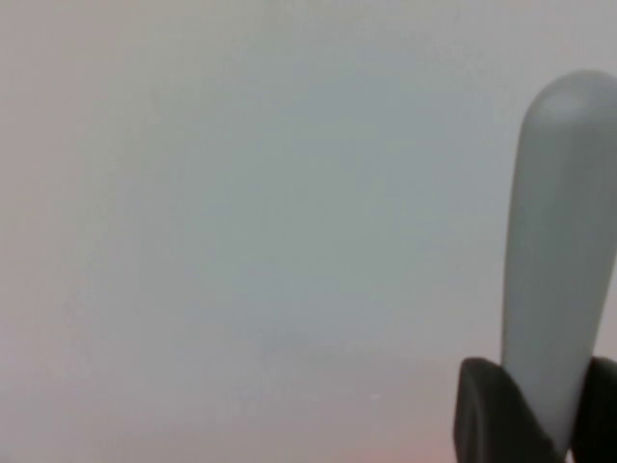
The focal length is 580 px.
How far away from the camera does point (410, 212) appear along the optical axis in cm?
30.2

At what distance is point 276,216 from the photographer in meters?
0.338

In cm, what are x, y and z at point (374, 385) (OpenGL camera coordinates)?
(3.8, -8.0, -33.1)

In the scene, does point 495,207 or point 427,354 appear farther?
point 427,354

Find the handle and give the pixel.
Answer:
[559,240]

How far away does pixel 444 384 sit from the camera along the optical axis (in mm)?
312

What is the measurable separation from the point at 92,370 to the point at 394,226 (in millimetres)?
262

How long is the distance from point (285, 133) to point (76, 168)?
0.157 meters

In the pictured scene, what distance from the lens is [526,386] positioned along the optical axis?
5.15 inches

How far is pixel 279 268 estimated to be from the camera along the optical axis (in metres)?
0.344

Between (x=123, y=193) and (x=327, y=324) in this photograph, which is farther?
(x=123, y=193)

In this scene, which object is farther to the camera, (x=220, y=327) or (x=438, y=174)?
(x=220, y=327)

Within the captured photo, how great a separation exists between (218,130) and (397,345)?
161 millimetres

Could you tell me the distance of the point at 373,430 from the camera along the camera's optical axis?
0.338 metres

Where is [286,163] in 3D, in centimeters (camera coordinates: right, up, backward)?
(-1.1, 4.5, -32.8)

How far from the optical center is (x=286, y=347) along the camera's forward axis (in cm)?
35.2

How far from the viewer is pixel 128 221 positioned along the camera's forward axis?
389 mm

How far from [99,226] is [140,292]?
53 millimetres
